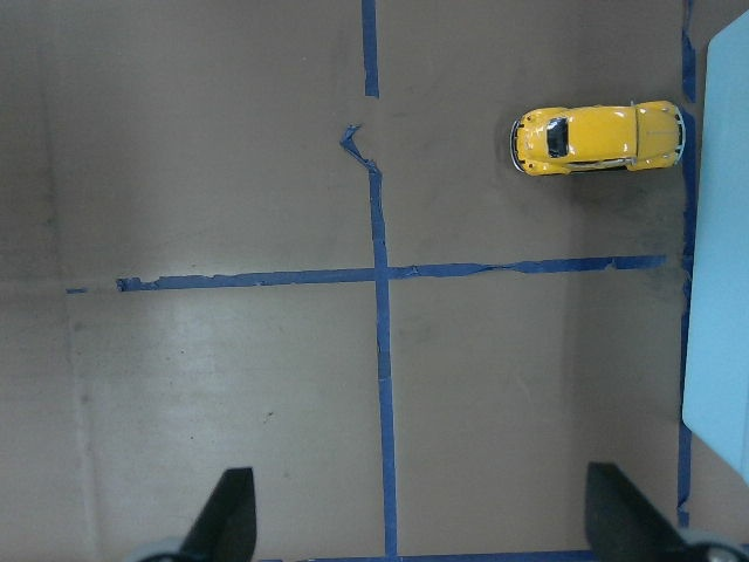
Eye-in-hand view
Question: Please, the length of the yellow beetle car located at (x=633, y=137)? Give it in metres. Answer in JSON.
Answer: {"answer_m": 0.119}

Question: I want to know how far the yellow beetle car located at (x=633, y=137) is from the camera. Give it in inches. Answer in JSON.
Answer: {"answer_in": 14.5}

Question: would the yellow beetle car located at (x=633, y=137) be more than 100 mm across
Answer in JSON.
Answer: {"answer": false}

